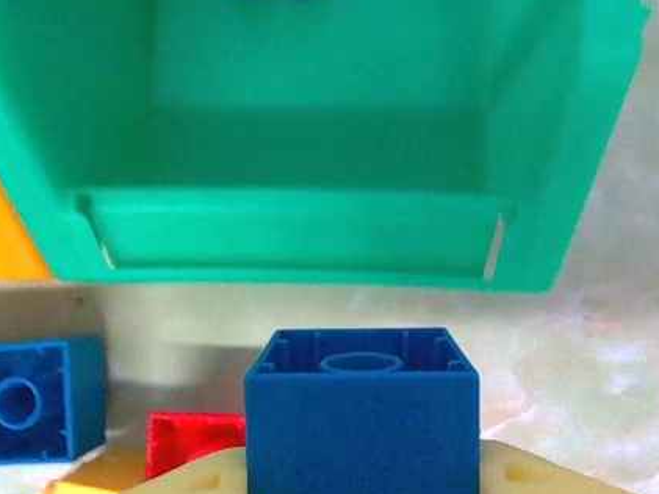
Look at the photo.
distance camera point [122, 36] 160mm.
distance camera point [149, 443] 156mm.
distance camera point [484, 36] 173mm.
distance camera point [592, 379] 169mm.
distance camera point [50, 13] 126mm.
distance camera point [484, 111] 172mm.
